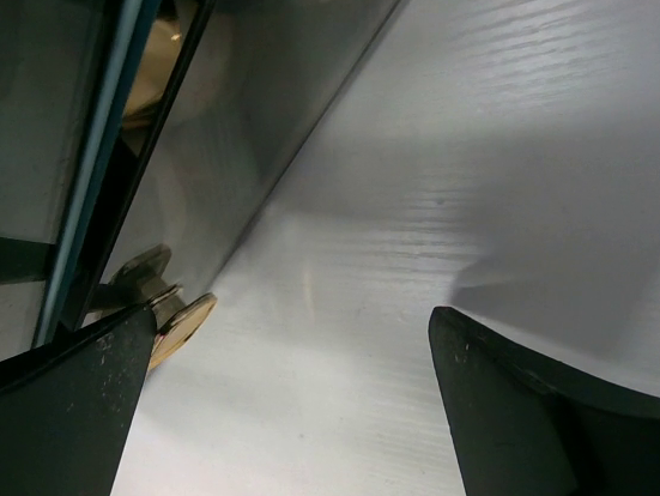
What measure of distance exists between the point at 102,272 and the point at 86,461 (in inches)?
1.92

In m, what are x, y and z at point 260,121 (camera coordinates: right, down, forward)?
(-0.020, -0.035, 0.131)

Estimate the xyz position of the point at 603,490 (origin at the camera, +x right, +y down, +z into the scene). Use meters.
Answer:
(0.037, 0.033, 0.064)

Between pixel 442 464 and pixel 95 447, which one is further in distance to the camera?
pixel 442 464

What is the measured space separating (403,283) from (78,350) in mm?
102

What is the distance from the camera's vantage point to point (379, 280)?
0.166 m

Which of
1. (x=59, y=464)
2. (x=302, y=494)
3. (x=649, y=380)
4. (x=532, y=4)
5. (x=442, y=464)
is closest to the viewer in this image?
(x=59, y=464)

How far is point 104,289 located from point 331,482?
6.12 inches

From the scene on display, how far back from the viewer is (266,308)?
0.198 meters

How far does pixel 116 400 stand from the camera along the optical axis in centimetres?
11.8

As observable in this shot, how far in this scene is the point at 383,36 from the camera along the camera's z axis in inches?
5.18

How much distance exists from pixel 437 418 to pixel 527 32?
0.438 feet

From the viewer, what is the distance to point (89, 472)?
103 mm

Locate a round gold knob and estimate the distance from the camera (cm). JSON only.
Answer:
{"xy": [185, 326], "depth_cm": 18.4}

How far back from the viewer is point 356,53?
5.35 inches

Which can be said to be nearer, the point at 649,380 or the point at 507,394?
the point at 507,394

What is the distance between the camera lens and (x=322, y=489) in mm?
233

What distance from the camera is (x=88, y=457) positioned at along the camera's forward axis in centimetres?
10.3
